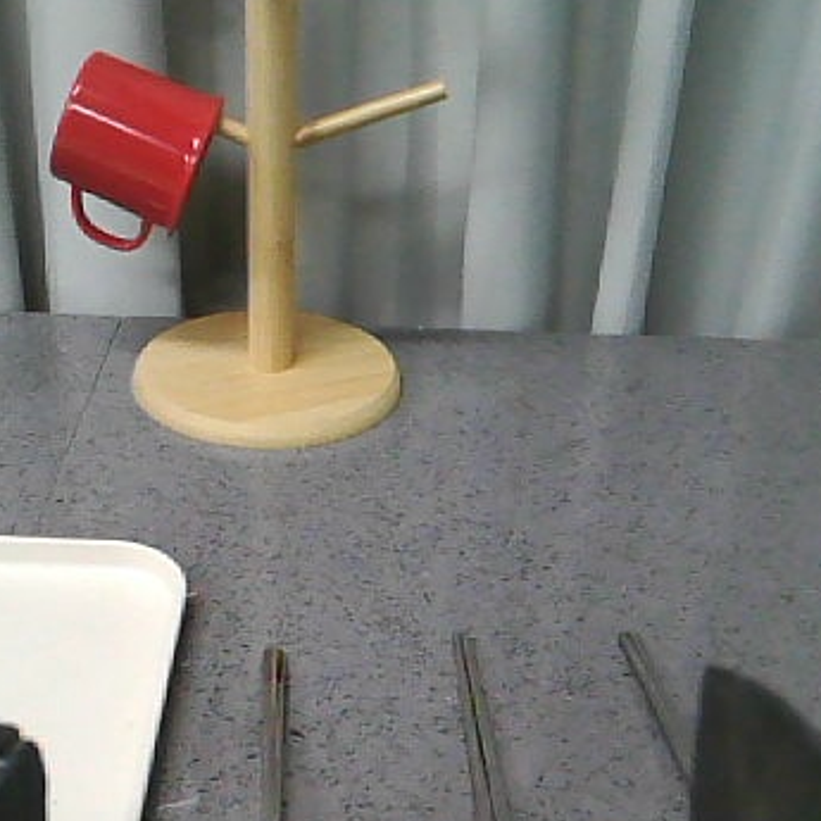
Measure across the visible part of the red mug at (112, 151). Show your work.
True size ≈ 6.7 cm
Edges: (57, 130), (190, 181)
Size in the image = √((190 − 57)² + (181 − 130)²) = 142 px
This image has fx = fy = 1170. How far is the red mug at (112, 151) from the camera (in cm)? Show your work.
Distance from the camera = focal length × true size ÷ size in the image = 1170 × 6.7 ÷ 142 = 55.2 cm
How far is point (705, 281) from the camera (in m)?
0.737
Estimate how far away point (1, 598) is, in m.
0.483
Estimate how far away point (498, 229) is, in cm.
70.2
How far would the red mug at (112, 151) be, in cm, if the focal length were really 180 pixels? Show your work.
Distance from the camera = focal length × true size ÷ size in the image = 180 × 6.7 ÷ 142 = 8.5 cm
